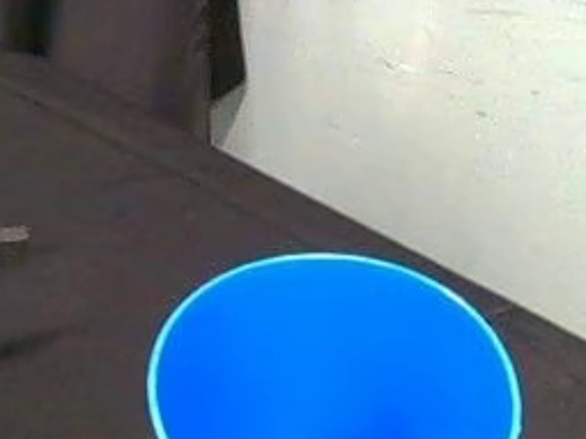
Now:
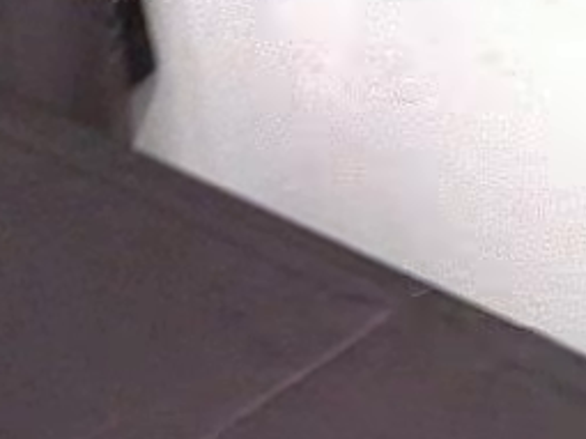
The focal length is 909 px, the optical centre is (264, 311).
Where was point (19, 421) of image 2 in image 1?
[120, 415]
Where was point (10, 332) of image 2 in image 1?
[108, 327]
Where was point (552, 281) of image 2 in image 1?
out of view
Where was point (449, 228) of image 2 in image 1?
[519, 242]
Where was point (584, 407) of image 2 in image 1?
out of view
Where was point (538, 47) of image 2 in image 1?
out of view
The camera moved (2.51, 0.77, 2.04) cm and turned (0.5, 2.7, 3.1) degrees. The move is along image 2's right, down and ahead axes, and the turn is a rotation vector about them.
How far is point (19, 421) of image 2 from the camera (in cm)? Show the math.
Match in image 1: (120, 415)
Lens distortion: small
With the camera's turn undone = (120, 415) rotated by (-0.5, -2.7, -3.1) degrees = (82, 433)
Parallax in x = 82 - 19 = 63 px
Pixels from centre = 82 - 264 = -182 px
Depth = (focal length × move right - pixels from centre × move ahead) / parallax = (909 × 2.51 - (-182) × 2.04) / 63 = (2281.59 - (-371.28)) / 63 = 2652.87 / 63 = 42.1 cm
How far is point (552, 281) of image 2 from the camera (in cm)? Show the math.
Match in image 1: out of view, so can't triangulate
Depth ≈ 78.7 cm
